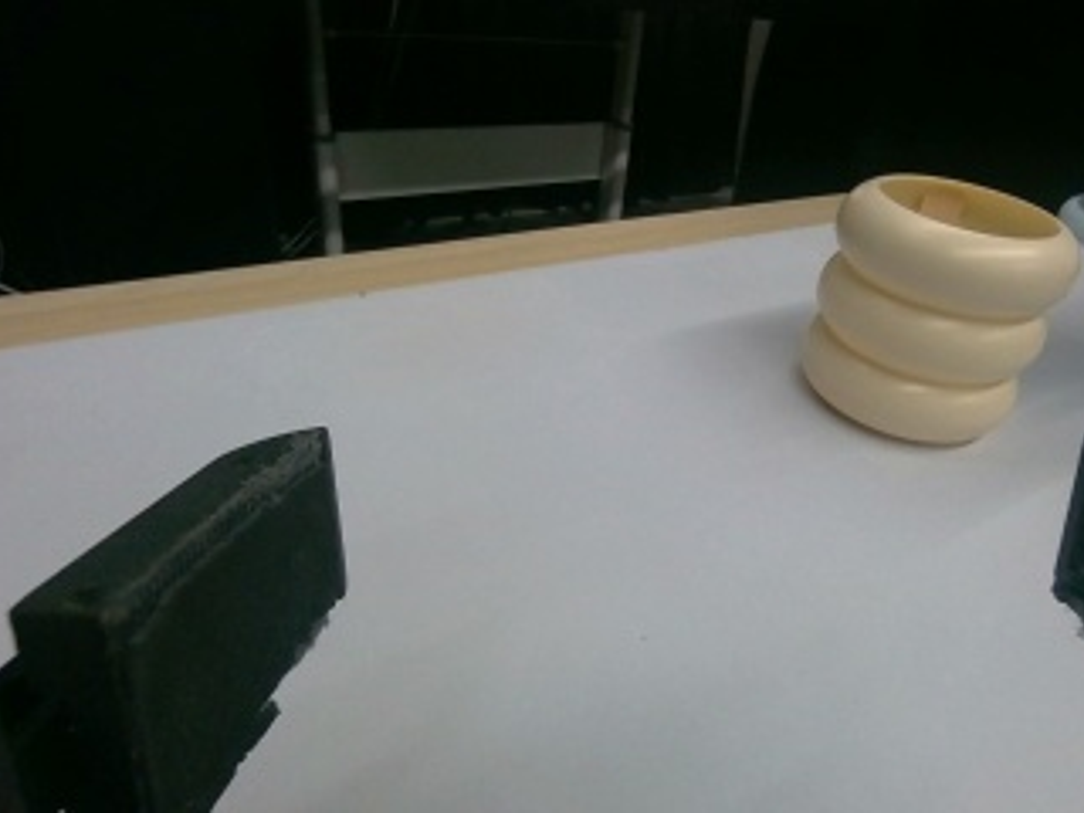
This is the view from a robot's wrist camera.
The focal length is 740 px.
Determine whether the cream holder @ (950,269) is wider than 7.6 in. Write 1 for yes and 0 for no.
0
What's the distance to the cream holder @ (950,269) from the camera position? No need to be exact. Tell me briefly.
It's about 11 in away.
